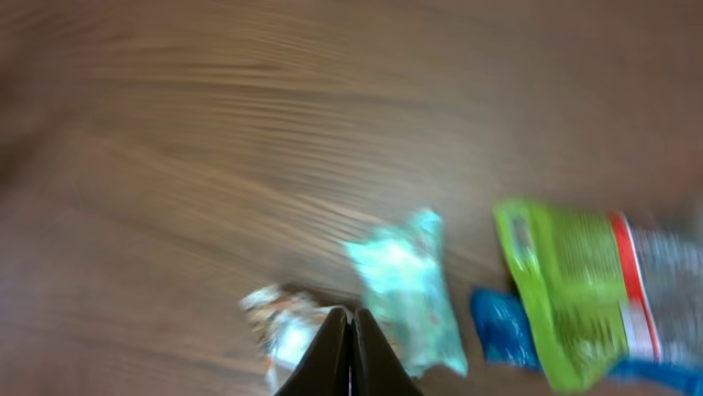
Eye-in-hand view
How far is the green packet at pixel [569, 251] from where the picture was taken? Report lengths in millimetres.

~271 millimetres

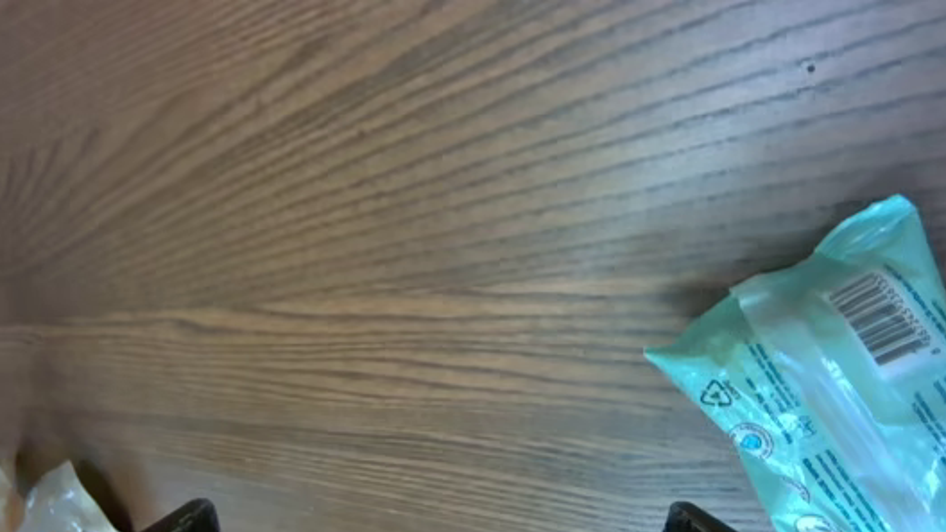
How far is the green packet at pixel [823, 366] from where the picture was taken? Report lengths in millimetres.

~166 millimetres

